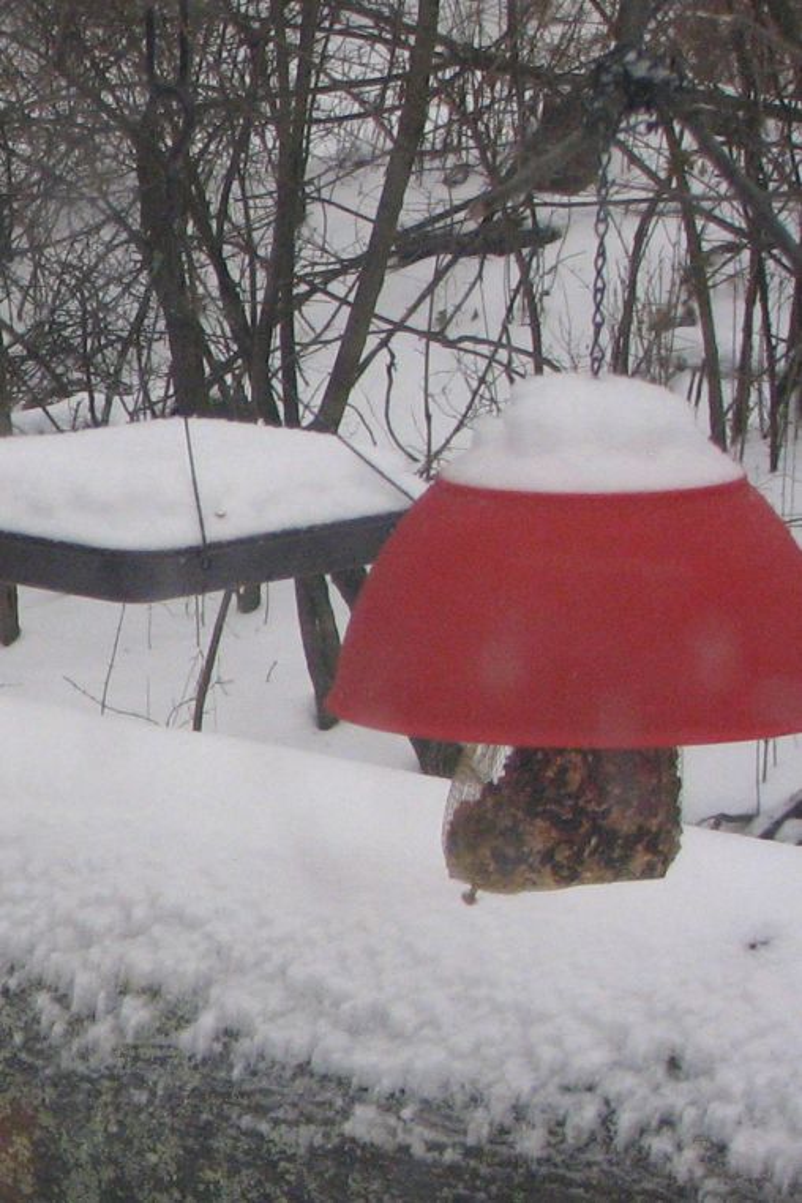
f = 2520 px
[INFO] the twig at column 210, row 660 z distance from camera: 2.8 m
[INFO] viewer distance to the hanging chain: 1.2 m
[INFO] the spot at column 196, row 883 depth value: 1.4 m
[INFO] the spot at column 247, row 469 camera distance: 1.9 m
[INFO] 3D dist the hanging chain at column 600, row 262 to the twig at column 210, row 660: 1.6 m
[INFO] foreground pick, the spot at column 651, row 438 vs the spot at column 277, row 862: the spot at column 651, row 438
